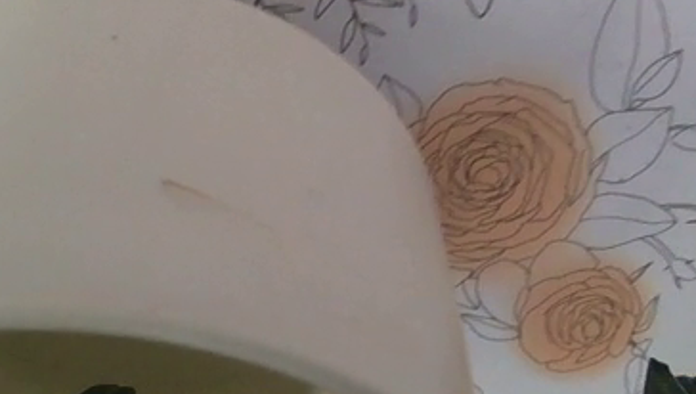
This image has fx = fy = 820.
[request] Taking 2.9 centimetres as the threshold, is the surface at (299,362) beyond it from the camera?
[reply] Yep.
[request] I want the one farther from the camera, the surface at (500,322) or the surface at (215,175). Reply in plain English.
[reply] My answer is the surface at (500,322).
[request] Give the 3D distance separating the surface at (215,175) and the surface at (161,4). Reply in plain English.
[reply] It's about 3.5 centimetres.
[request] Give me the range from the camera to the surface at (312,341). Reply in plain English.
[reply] The camera is 6.4 centimetres from the surface at (312,341).
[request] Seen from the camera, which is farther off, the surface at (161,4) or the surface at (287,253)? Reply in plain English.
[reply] The surface at (161,4), it's more distant.
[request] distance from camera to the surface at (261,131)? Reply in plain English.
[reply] Looks like 8.6 centimetres.
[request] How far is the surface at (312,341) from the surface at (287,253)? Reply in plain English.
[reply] 1.0 centimetres
